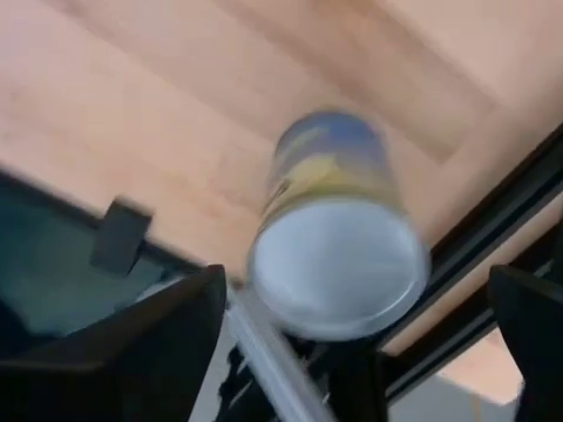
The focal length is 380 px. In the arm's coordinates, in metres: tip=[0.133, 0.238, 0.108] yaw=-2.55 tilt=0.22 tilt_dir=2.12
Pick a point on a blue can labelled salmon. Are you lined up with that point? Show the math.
Blue can labelled salmon: pixel (331, 163)
Going straight down, the gripper lands at: (360, 235)
Gap right in the picture ~ -0.010 m
Gap up in the picture ~ 0.013 m
Picture right, in the arm's axes = (cos(yaw), sin(yaw)) = (cos(-2.55), sin(-2.55)) = (-0.830, -0.558)
Picture up, in the arm's axes = (-sin(yaw), cos(yaw)) = (0.558, -0.830)
Move = gap right * picture right + gap up * picture up = -0.010 * (-0.830, -0.558) + 0.013 * (0.558, -0.830) = (0.016, -0.005) m
New position = tip + move = (0.133, 0.238) + (0.016, -0.005) = (0.149, 0.233) m
Length of the move = sqrt(0.016**2 + (-0.005)**2) = 0.017 m
Lined up (within 0.02 m)? 0.017 < 0.02, so yes
